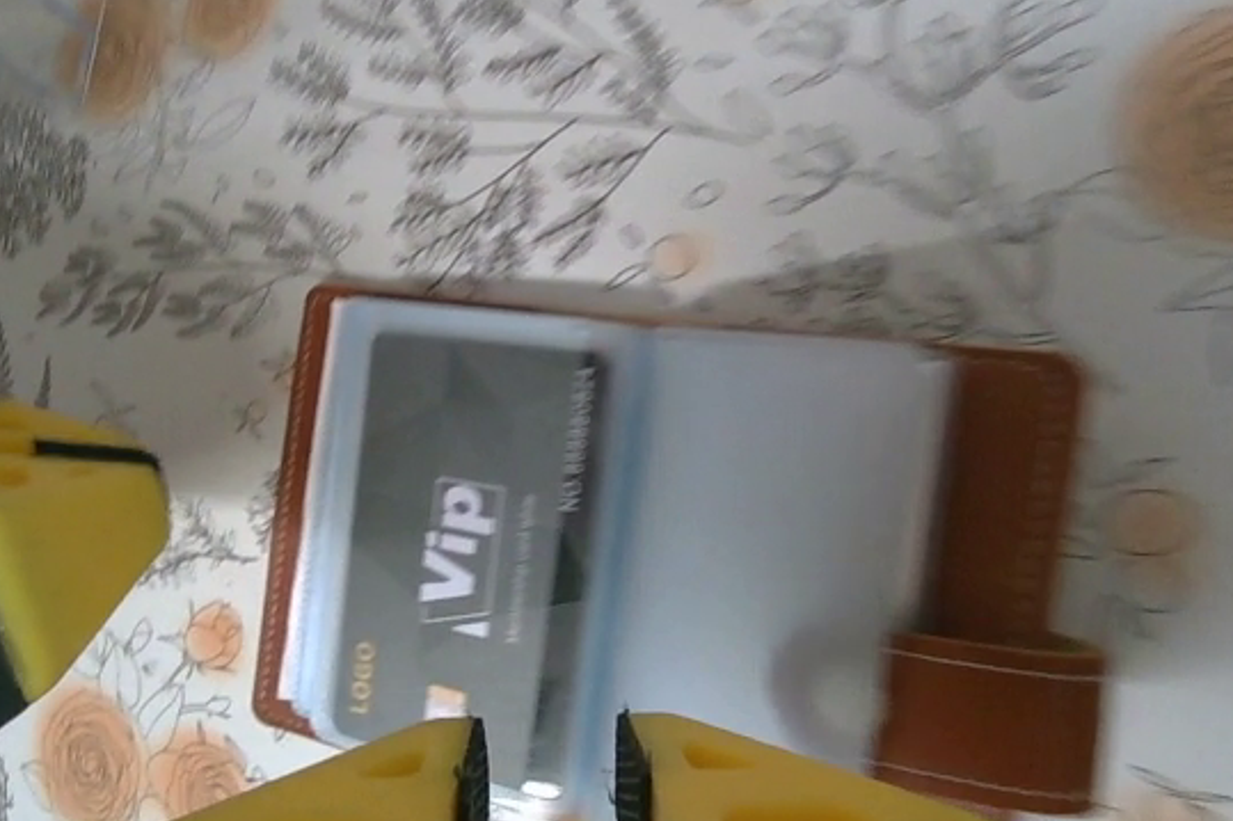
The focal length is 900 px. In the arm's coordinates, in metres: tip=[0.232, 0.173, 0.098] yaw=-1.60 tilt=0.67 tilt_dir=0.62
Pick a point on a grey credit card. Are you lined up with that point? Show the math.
Grey credit card: at (467, 531)
Going straight down, the gripper lands at: (710, 651)
Offset right in the image ≈ -0.050 m
Offset up in the image ≈ 0.020 m
Image right, in the arm's axes = (cos(yaw), sin(yaw)) = (cos(-1.60), sin(-1.60)) = (-0.029, -1.000)
Image up, in the arm's axes = (-sin(yaw), cos(yaw)) = (1.000, -0.029)
Move = offset right × image right + offset up × image up = -0.050 × (-0.029, -1.000) + 0.020 × (1.000, -0.029) = (0.021, 0.049) m
Target = tip + move = (0.232, 0.173) + (0.021, 0.049) = (0.253, 0.222) m
Distance to move = √(0.021² + 0.049²) = 0.053 m
Lined up (within 0.02 m)? 0.053 ≥ 0.02, so no
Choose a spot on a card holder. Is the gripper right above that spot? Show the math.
Card holder: at (1005, 531)
Going straight down, the gripper lands at: (710, 651)
Offset right in the image ≈ 0.046 m
Offset up in the image ≈ 0.019 m
Image right, in the arm's axes = (cos(yaw), sin(yaw)) = (cos(-1.60), sin(-1.60)) = (-0.029, -1.000)
Image up, in the arm's axes = (-sin(yaw), cos(yaw)) = (1.000, -0.029)
Move = offset right × image right + offset up × image up = 0.046 × (-0.029, -1.000) + 0.019 × (1.000, -0.029) = (0.018, -0.047) m
Target = tip + move = (0.232, 0.173) + (0.018, -0.047) = (0.250, 0.126) m
Distance to move = √(0.018² + (-0.047)²) = 0.050 m
Lined up (within 0.02 m)? 0.050 ≥ 0.02, so no
